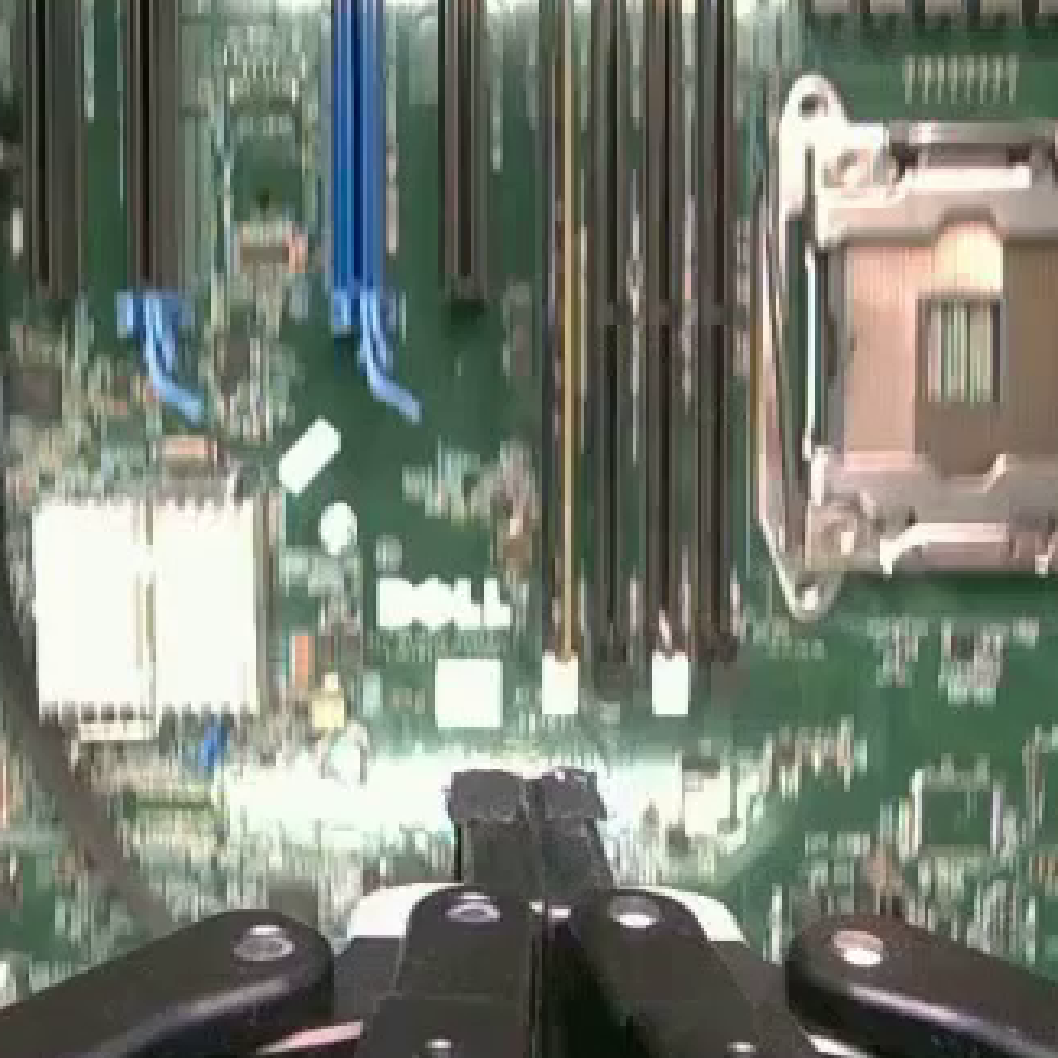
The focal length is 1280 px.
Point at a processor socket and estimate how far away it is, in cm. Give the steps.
Position in the image: (962, 270)
Edge pixels: (957, 120), (961, 568)
Size in the image = √((961 − 957)² + (568 − 120)²) = 448 px
Physical size ≈ 8.7 cm
Distance = focal length × physical size ÷ size in the image = 1280 × 8.7 ÷ 448 = 24.9 cm
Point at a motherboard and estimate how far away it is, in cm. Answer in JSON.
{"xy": [657, 296], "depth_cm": 25.0}
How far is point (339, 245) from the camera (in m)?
0.247
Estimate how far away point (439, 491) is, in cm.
25.4
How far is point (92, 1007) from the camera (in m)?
0.091
